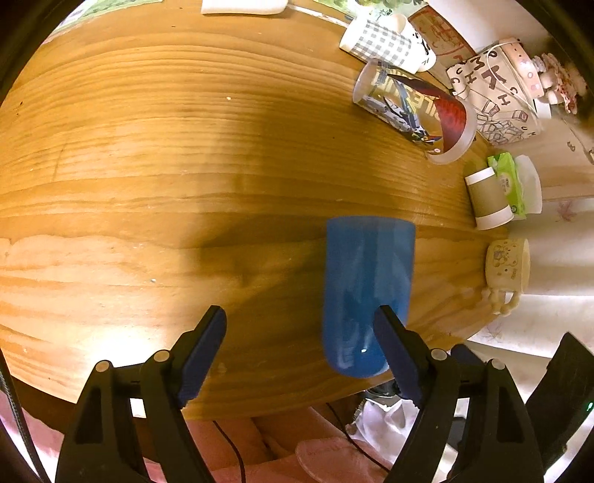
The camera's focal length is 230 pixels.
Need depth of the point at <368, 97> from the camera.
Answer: 6.4 in.
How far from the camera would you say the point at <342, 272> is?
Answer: The point at <342, 272> sits about 5.0 in away.
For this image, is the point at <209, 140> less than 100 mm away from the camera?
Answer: No
